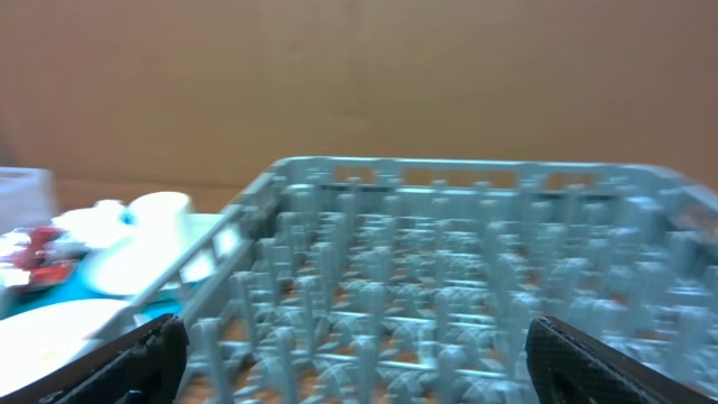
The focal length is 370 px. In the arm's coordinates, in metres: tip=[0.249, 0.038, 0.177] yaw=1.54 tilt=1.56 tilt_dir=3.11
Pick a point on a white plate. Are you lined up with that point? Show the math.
White plate: pixel (46, 334)
Where the gripper would land if it went straight down: below the image
Error right in the image ≈ -0.294 m
Error up in the image ≈ 0.178 m
Image right, in the arm's axes = (cos(yaw), sin(yaw)) = (cos(1.54), sin(1.54)) = (0.031, 1.000)
Image up, in the arm's axes = (-sin(yaw), cos(yaw)) = (-1.000, 0.031)
Move = error right · image right + error up · image up = -0.294 · (0.031, 1.000) + 0.178 · (-1.000, 0.031) = (-0.187, -0.288) m
New position = tip + move = (0.249, 0.038) + (-0.187, -0.288) = (0.062, -0.250) m
Length of the move = √((-0.187)² + (-0.288)²) = 0.343 m
Lined up (within 0.02 m)? 0.343 ≥ 0.02, so no
